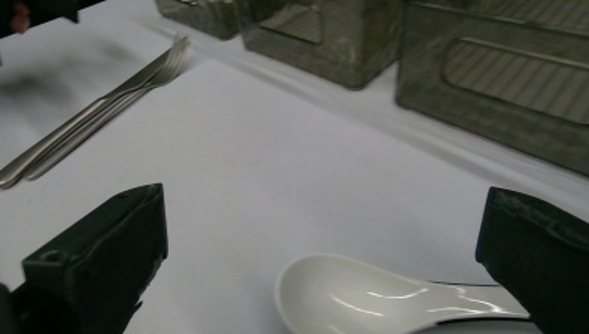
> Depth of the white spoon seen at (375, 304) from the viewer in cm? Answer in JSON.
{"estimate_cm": 13.9}
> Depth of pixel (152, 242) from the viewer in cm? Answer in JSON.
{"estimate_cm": 7.7}
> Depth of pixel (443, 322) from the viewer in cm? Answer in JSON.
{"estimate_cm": 13.8}
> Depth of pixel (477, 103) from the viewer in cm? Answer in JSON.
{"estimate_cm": 20.0}
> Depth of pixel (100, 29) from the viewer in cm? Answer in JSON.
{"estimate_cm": 44.1}
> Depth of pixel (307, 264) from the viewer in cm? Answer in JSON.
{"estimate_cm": 15.0}
